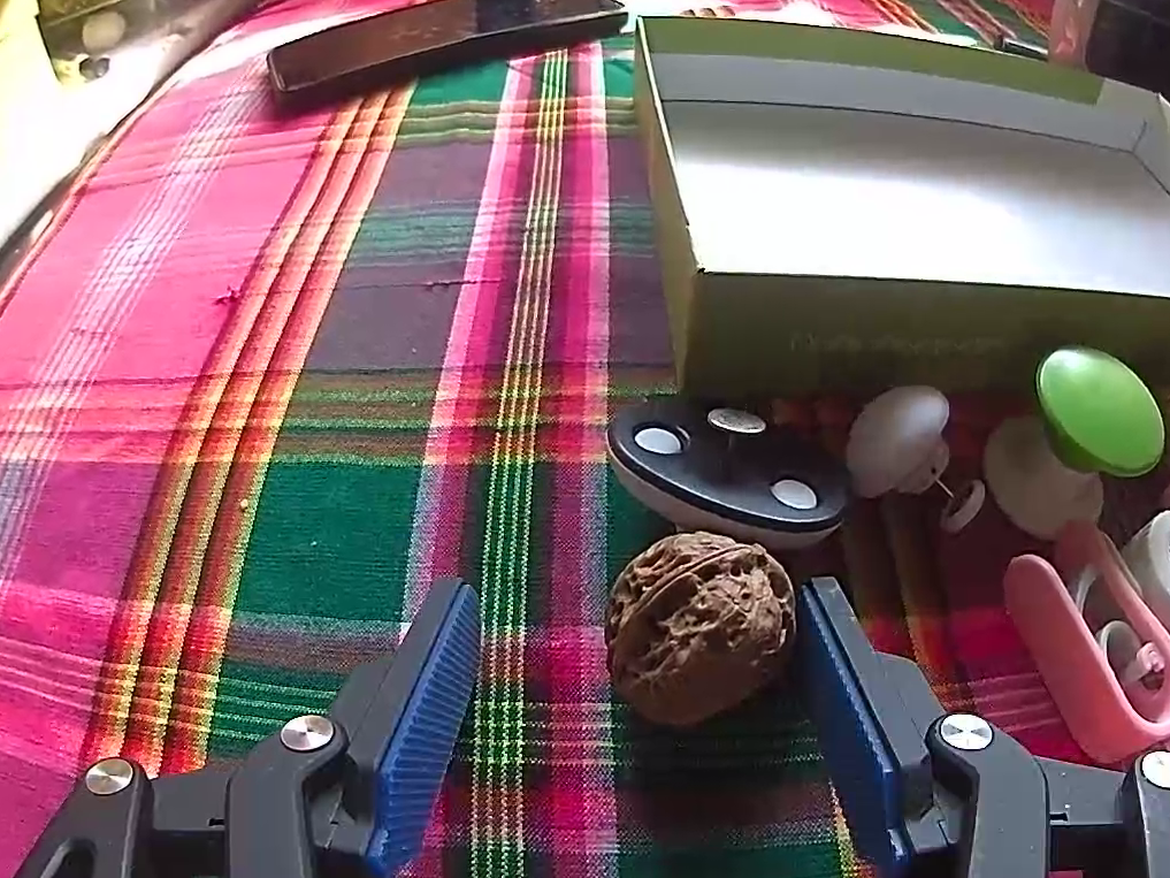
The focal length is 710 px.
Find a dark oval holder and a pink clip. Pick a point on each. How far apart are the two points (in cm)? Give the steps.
Dark oval holder: at (728, 478), depth: about 12.1 cm
Pink clip: at (1095, 655), depth: about 10.2 cm
Difference across the image: about 7.4 cm
Depth difference = 12.1 - 10.2 = 1.9 cm
Distance = sqrt(difference across the image^2 + depth difference^2) = sqrt(7.4^2 + 1.9^2) = 7.6 cm
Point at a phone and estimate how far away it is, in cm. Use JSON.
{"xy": [451, 29], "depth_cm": 26.9}
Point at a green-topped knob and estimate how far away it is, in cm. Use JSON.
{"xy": [1095, 409], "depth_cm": 12.2}
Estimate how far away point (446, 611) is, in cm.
10.5
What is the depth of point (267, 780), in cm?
6.4
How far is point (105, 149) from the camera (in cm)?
23.7
